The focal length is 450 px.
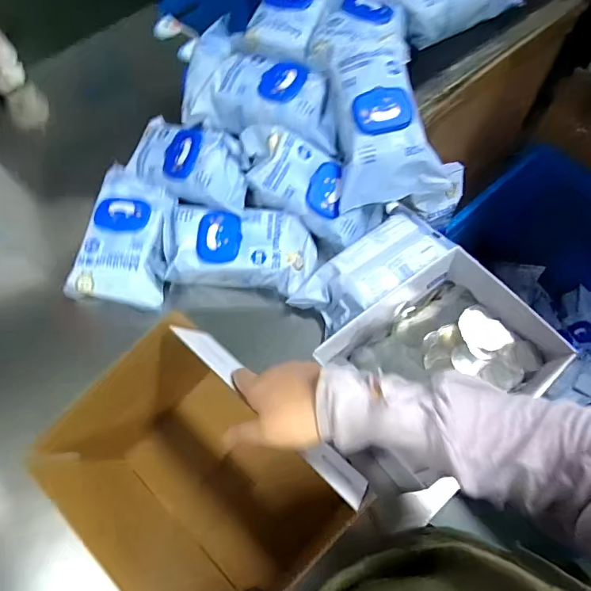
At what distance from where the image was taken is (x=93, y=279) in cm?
66.5

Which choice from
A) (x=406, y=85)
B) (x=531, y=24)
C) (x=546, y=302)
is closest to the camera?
(x=406, y=85)

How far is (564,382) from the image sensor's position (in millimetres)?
1506

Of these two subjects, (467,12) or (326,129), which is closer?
(326,129)

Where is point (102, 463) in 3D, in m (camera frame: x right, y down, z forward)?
(-0.231, 0.201, 0.539)

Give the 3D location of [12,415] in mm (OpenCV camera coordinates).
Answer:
(-483, 205, 767)

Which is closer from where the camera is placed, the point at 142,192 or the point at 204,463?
the point at 204,463

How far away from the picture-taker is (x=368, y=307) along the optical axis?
61.1 centimetres

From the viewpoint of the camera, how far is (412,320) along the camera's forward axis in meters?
0.64

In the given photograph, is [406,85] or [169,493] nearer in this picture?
[169,493]

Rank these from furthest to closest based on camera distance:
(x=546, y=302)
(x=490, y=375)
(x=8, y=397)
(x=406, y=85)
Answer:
(x=546, y=302)
(x=8, y=397)
(x=406, y=85)
(x=490, y=375)

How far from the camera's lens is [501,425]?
0.32 meters

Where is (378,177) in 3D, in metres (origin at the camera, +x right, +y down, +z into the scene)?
(0.121, -0.172, 0.659)

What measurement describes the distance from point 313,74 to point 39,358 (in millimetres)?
677

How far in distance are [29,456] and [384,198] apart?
557 mm

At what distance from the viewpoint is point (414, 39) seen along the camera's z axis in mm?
800

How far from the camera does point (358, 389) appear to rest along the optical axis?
1.088 feet

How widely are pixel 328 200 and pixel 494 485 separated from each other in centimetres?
46.6

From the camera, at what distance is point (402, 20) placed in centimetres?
76.8

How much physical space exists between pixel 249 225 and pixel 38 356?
461 mm

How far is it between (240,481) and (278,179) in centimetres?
42.2

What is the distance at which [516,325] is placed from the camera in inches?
24.00

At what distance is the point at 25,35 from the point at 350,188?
2152mm
